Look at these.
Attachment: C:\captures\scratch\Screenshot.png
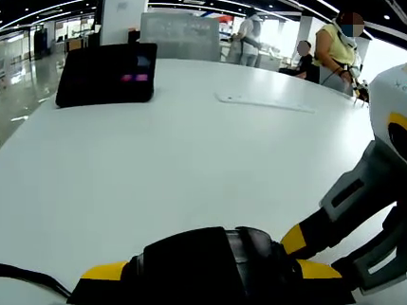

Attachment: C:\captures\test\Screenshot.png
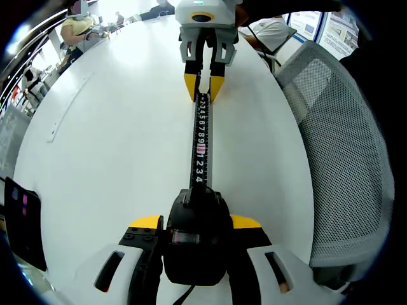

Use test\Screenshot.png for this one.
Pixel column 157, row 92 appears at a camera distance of 9 in.
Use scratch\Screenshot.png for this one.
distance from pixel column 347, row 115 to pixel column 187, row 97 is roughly 25 in
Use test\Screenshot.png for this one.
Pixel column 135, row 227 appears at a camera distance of 3 in.
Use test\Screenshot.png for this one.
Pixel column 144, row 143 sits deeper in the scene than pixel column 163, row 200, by 1 in.
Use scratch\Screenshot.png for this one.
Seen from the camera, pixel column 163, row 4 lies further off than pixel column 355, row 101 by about 160 in.
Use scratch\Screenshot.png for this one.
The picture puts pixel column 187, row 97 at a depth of 18 in.
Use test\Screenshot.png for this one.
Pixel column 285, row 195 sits 7 in from the camera.
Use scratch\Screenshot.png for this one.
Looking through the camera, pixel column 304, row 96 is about 28 in away.
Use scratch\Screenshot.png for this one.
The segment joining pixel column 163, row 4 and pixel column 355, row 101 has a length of 255 in.
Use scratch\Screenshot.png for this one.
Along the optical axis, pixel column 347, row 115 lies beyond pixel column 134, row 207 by 18 in.
